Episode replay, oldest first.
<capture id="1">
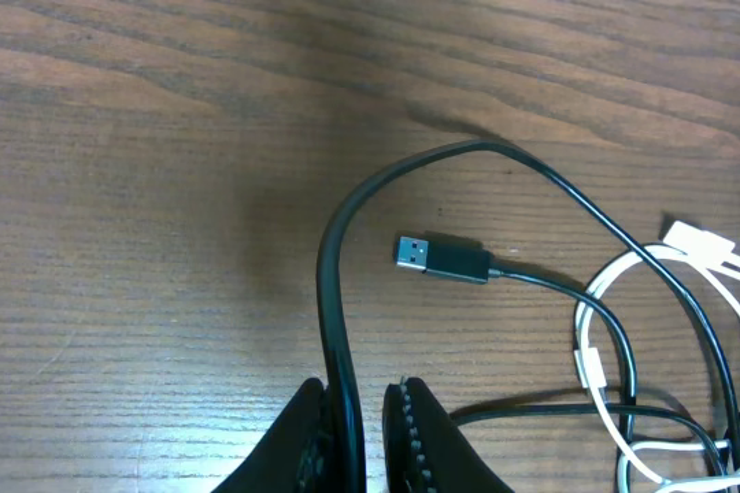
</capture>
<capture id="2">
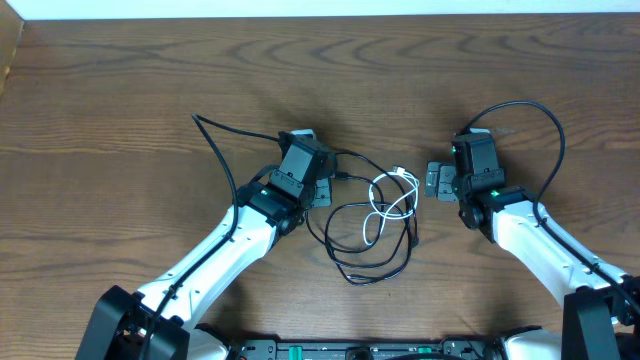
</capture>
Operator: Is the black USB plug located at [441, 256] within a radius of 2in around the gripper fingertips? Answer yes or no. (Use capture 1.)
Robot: No.
